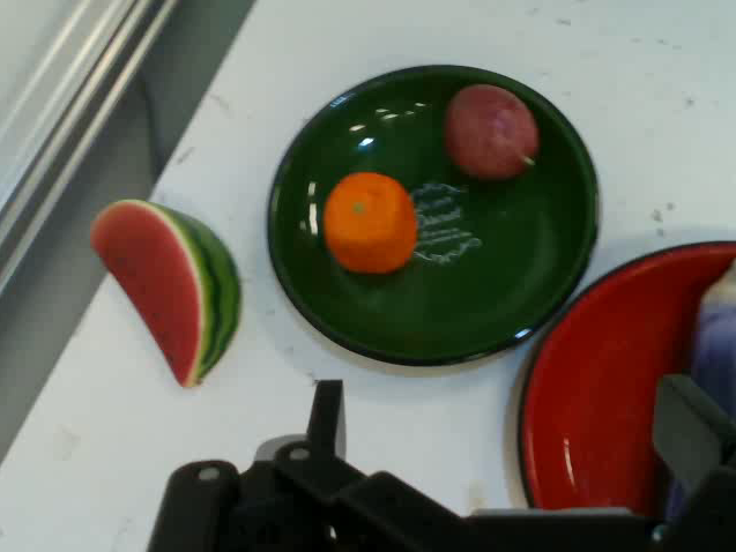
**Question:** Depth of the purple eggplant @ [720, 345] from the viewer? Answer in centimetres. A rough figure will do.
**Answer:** 39

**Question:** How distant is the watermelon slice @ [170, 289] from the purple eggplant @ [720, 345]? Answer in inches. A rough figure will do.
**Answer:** 13

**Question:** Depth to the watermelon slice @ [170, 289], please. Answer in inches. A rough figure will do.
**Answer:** 19

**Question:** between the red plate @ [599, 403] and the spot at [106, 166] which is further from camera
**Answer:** spot at [106, 166]

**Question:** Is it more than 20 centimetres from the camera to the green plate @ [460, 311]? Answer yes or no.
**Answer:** Yes.

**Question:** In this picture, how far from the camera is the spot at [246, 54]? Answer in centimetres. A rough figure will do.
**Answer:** 59

